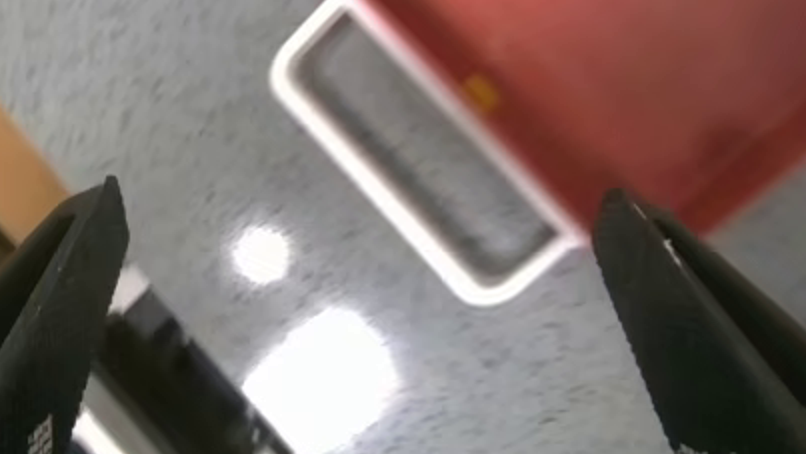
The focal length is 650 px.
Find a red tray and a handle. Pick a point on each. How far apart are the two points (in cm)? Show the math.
Red tray: at (667, 17), depth ≈ 28.4 cm
Handle: at (485, 289), depth ≈ 28.5 cm
Difference in the image plane ≈ 14.4 cm
Depth difference = 28.5 − 28.4 = 0.1 cm
Straight-line distance = √(difference in the image plane² + depth difference²) = √(14.4² + 0.1²) = 14.4 cm
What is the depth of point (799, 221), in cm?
28.1
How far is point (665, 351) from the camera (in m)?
0.101
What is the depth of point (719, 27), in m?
0.279
